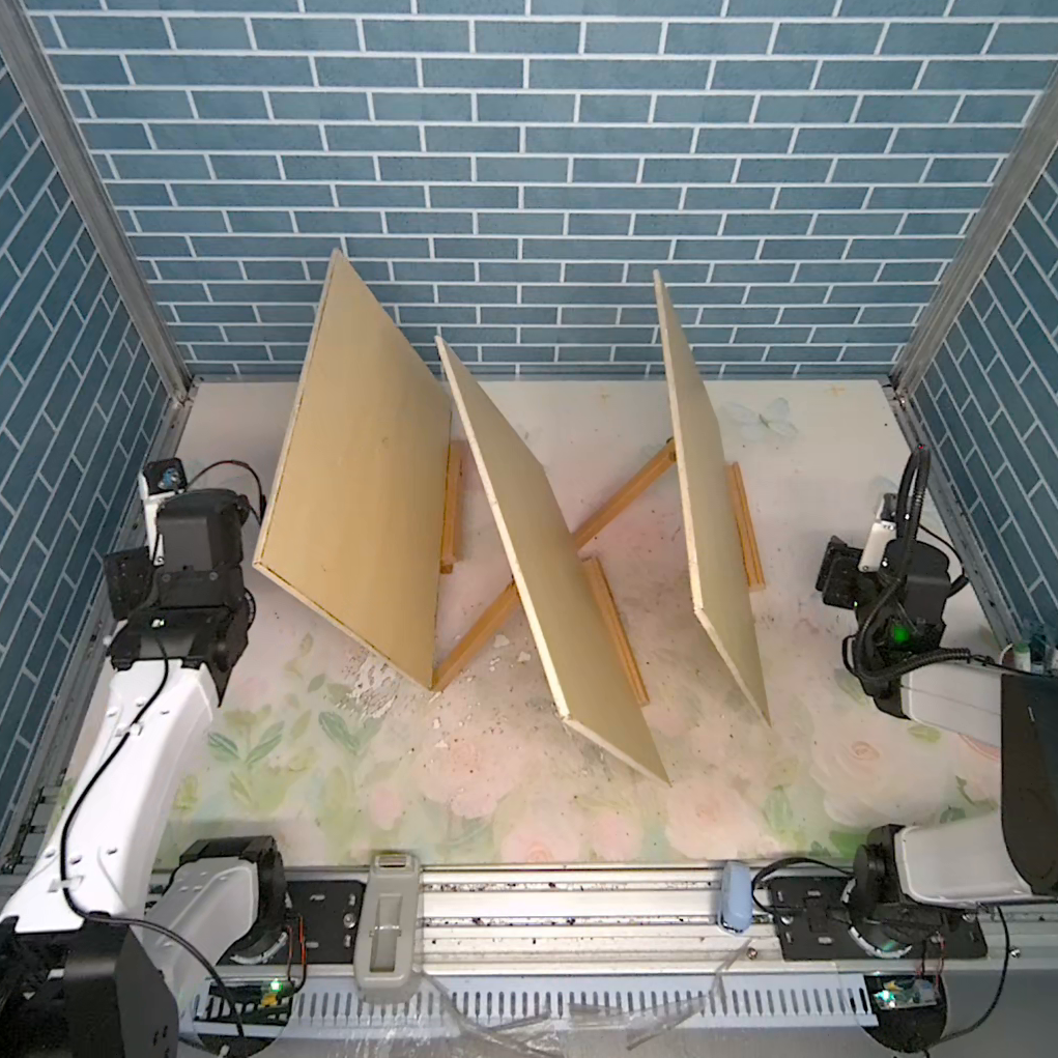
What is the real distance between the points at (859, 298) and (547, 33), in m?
0.627
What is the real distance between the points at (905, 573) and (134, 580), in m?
0.710
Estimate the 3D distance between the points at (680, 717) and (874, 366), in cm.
70.9
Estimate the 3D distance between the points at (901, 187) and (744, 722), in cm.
72.1
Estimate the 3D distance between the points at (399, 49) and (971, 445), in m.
0.946
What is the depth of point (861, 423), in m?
1.190
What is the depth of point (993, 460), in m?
1.061
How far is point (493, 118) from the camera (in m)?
0.933
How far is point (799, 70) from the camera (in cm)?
89.3
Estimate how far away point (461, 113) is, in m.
0.925
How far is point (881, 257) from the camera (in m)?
1.096
